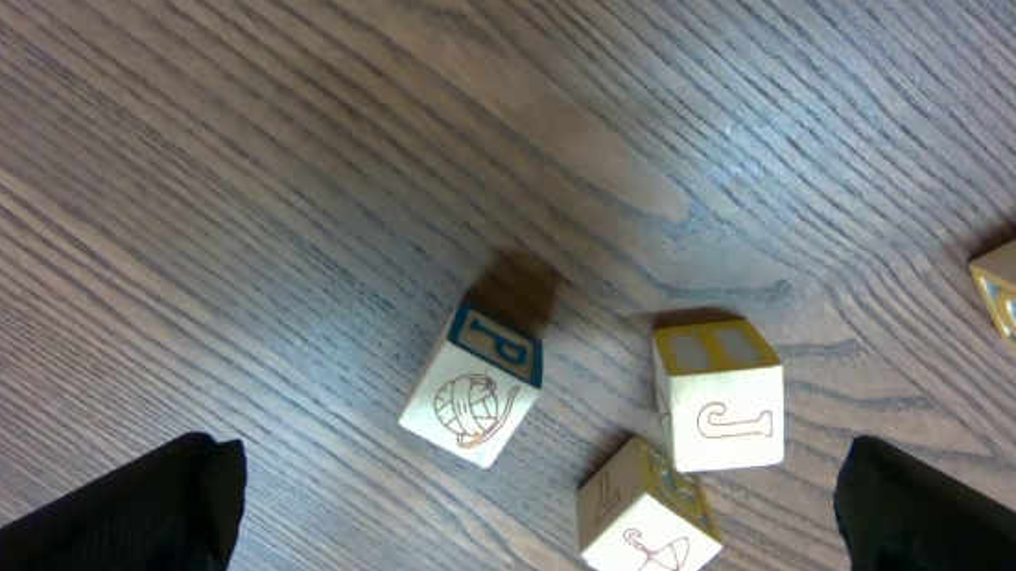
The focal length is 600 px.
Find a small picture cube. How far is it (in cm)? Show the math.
Position in the image: (474, 389)
Edge pixels: (445, 448), (507, 327)
Size in pixels = √((507 - 445)² + (448 - 327)²) = 136 px
Real size ≈ 3.9 cm
Depth = focal length × real size / size in pixels = 600 × 3.9 / 136 = 17.2 cm
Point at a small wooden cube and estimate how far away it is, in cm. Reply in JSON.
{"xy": [648, 524], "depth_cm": 17.3}
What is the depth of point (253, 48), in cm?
16.8
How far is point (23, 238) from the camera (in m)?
0.190
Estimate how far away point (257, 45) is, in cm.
16.8
